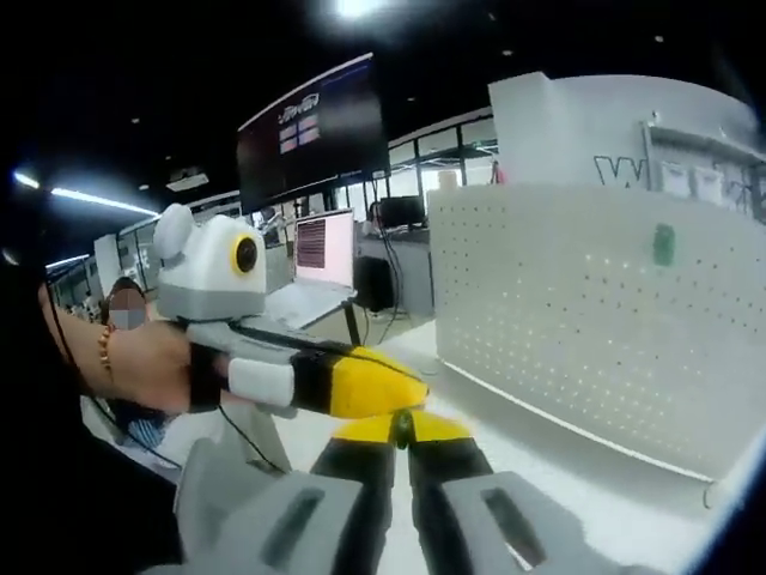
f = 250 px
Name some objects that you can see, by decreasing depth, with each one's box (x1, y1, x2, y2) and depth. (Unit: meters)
1. small black monitor: [378, 195, 426, 229], 2.937 m
2. laptop: [265, 210, 355, 328], 0.772 m
3. large black monitor: [237, 55, 389, 213], 0.517 m

